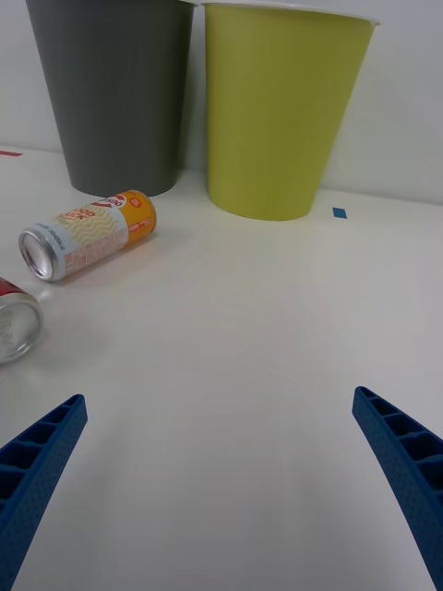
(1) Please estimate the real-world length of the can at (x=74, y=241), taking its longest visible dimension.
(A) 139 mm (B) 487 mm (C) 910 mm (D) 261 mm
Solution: A
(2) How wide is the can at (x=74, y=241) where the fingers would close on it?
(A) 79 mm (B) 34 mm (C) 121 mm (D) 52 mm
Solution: D
